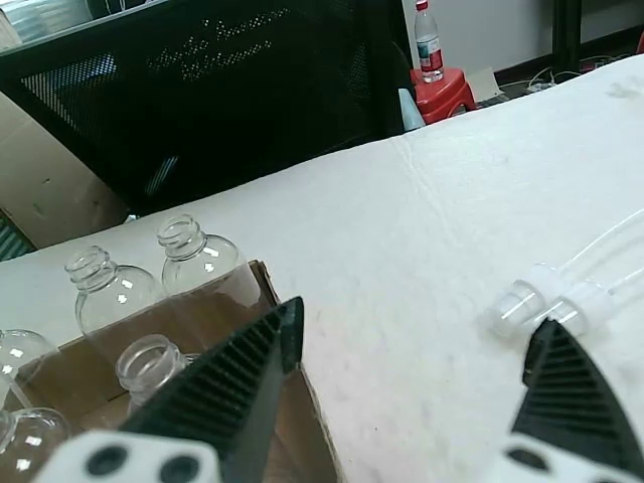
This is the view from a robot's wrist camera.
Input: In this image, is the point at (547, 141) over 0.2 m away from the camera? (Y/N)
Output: Y
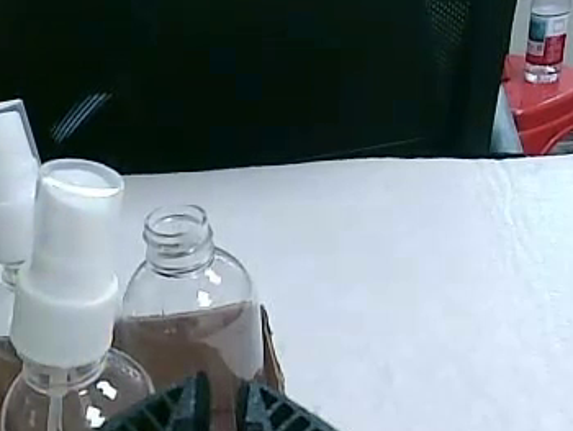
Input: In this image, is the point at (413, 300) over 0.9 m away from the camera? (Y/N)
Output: N
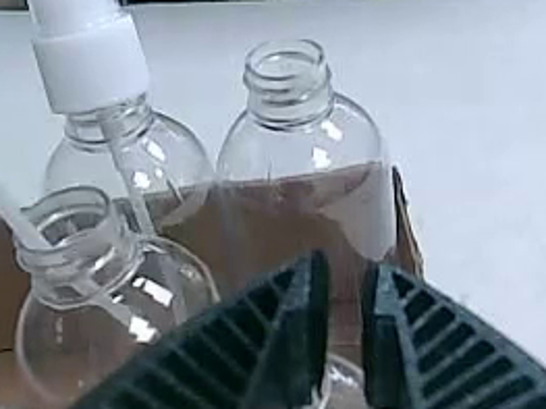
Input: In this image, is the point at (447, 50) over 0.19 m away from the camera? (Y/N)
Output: Y
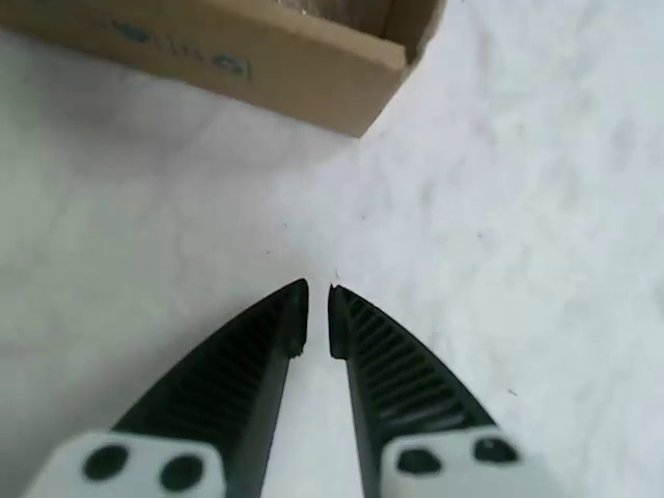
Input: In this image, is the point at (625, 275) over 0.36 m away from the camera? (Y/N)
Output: N
